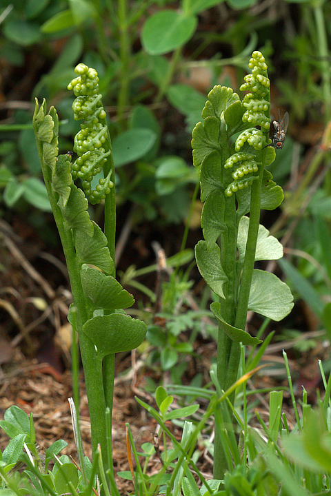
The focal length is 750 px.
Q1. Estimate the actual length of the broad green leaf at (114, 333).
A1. 1 cm.

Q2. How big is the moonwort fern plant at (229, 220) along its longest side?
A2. 8 cm.

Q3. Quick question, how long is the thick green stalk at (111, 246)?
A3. 6 cm.

